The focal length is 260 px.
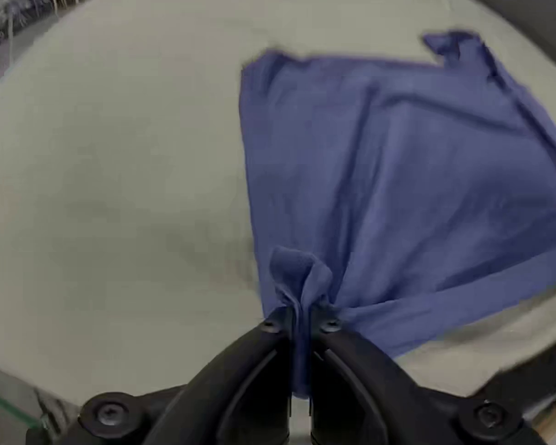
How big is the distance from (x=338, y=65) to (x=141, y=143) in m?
0.27

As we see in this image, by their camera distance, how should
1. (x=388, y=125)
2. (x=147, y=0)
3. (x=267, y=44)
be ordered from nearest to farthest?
(x=388, y=125) < (x=267, y=44) < (x=147, y=0)

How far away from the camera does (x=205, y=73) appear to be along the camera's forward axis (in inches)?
12.42

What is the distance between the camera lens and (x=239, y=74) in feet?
0.99

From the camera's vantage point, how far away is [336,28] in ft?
1.26

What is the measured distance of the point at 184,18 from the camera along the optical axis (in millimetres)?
422

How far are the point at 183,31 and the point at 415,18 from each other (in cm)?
54.9

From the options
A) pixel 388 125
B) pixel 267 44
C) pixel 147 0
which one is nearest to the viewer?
pixel 388 125

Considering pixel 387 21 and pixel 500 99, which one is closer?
pixel 500 99

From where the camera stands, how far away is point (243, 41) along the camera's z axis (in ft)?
1.16

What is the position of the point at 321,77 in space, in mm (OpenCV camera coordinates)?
(54, -185, 294)

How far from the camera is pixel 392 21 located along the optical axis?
0.42 meters

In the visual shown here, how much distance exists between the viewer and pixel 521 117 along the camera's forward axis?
0.884 ft

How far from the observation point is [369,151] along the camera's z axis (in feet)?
0.84

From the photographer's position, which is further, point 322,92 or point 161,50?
point 161,50

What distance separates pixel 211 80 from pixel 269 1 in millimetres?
363

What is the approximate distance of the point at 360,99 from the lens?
0.882 ft

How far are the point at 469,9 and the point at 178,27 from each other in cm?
109.0

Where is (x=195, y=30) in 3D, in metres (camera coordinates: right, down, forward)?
(-0.164, -0.353, 0.385)

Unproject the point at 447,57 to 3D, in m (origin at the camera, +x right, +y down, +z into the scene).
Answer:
(0.316, -0.303, 0.349)

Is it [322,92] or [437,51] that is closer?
[322,92]

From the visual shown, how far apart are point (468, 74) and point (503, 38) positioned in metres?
0.57

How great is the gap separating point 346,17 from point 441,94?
30.7 centimetres
